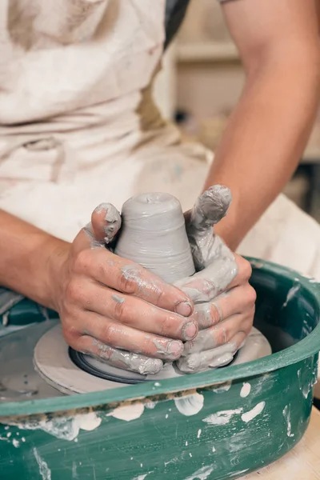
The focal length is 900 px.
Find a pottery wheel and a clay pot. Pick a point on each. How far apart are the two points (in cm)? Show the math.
Pottery wheel: at (109, 376), depth: about 84.8 cm
Clay pot: at (156, 236), depth: about 83.4 cm
Offset in the image plane: about 13.9 cm
Depth offset = 84.8 - 83.4 = 1.4 cm
Straight-line distance = sqrt(offset in the image plane^2 + depth offset^2) = sqrt(13.9^2 + 1.4^2) = 14.0 cm
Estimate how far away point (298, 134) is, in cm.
112.9
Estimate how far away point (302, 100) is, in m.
1.133
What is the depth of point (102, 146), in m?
1.136
